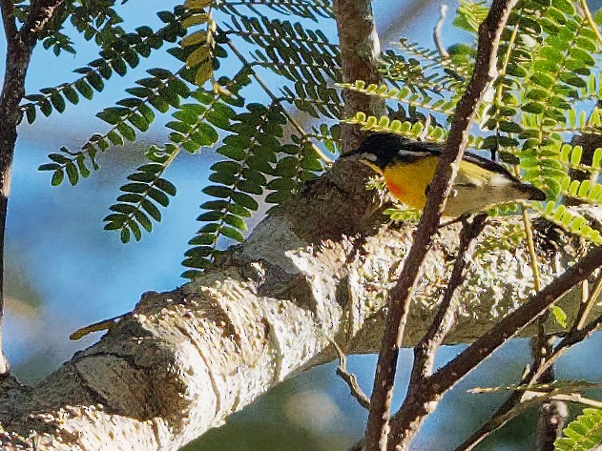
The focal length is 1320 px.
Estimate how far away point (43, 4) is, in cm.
59.9
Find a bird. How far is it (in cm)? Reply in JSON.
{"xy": [422, 167], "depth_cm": 61.9}
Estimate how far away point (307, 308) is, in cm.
54.4
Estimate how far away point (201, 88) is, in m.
0.637
